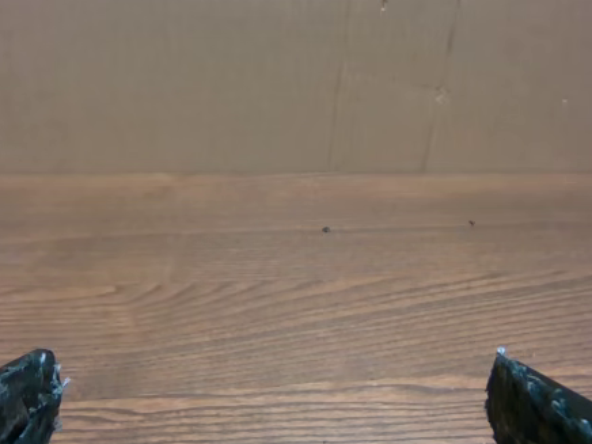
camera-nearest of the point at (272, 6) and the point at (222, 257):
The point at (222, 257)
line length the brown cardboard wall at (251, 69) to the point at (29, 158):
31.4 centimeters
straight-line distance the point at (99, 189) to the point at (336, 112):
32.4 centimeters
